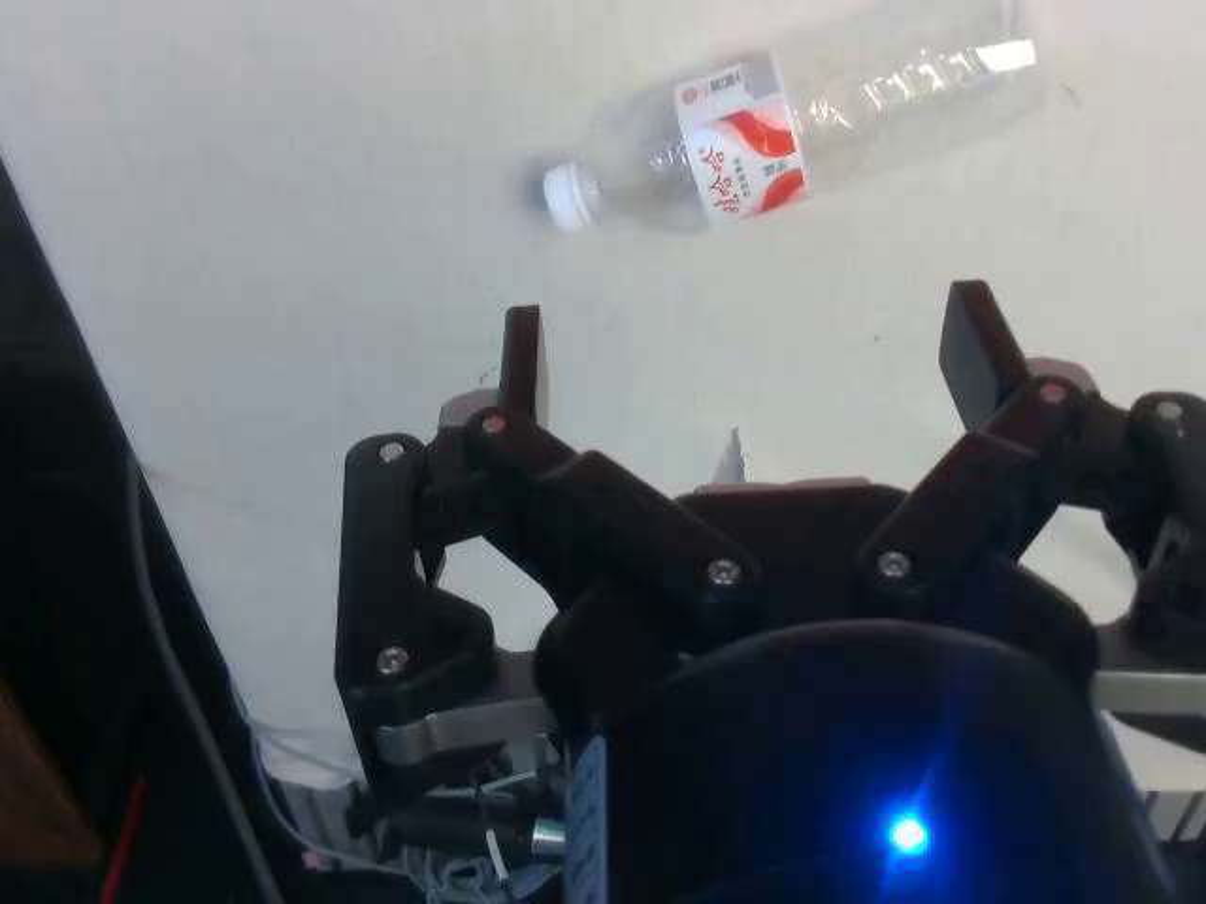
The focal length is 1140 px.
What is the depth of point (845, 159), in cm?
58.4
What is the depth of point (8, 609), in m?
1.377
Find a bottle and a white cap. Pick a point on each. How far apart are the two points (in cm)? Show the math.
Bottle: pixel (860, 95), depth: about 56.1 cm
White cap: pixel (568, 187), depth: about 54.5 cm
Difference in the image plane: about 14.9 cm
Depth difference = 56.1 - 54.5 = 1.6 cm
Total distance = sqrt(difference in the image plane^2 + depth difference^2) = sqrt(14.9^2 + 1.6^2) = 15.0 cm
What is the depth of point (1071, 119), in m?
0.571
